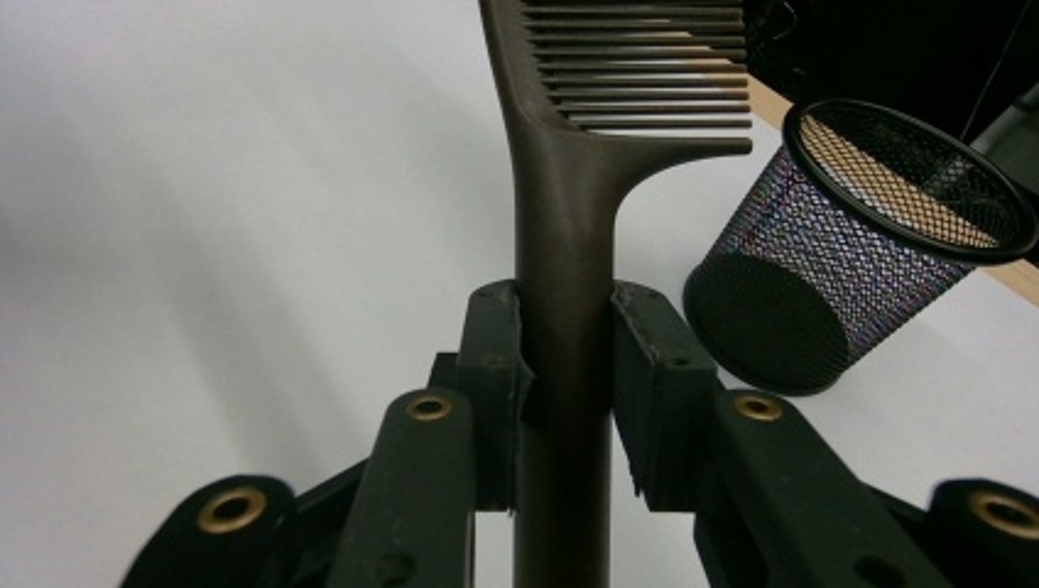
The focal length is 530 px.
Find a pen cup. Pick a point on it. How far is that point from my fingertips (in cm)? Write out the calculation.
Where the fingertips would meet: pixel (560, 324), depth: about 11.2 cm
Pen cup: pixel (800, 314), depth: about 20.6 cm
Ahead = object depth - fingertip depth = 20.6 - 11.2 = 9.4 cm
Right of the fingertips: about 10.0 cm
Down from the fingertips: about 0.2 cm
Straight-line distance = sqrt(ahead^2 + right^2 + down^2) = sqrt(9.4^2 + 10.0^2 + 0.2^2) = 13.7 cm
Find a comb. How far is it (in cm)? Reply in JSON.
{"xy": [618, 74], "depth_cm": 8.3}
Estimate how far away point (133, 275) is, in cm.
21.2
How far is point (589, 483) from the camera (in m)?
0.087
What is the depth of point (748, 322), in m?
0.222
